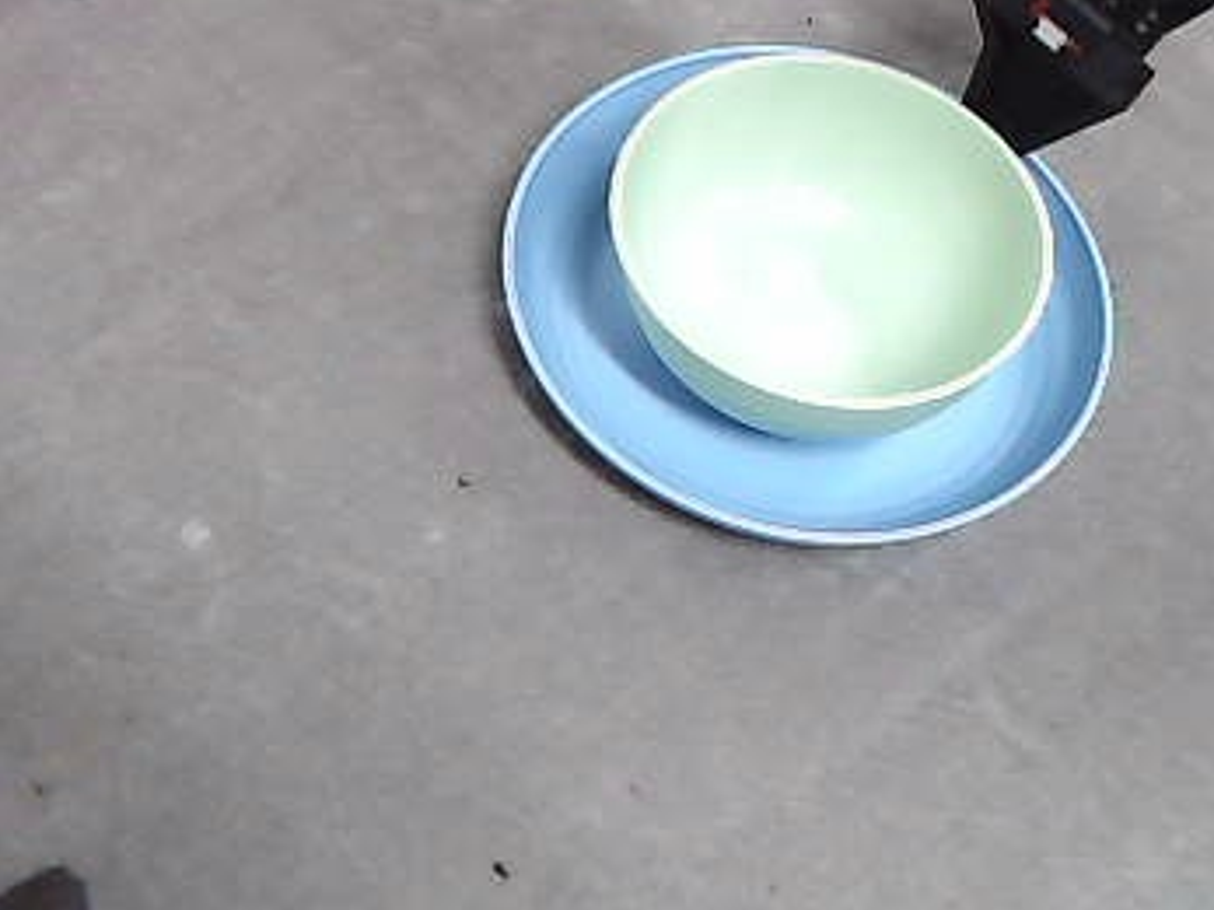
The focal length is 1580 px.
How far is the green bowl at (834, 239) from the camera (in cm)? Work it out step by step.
Real size ≈ 13.1 cm
Opposite edges: (742, 62), (919, 416)
Size in pixels = √((919 - 742)² + (416 - 62)²) = 396 px
Distance = focal length · real size / size in pixels = 1580 · 13.1 / 396 = 52.3 cm
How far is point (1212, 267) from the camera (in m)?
0.571
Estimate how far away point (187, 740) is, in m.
0.437
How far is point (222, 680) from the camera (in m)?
0.447
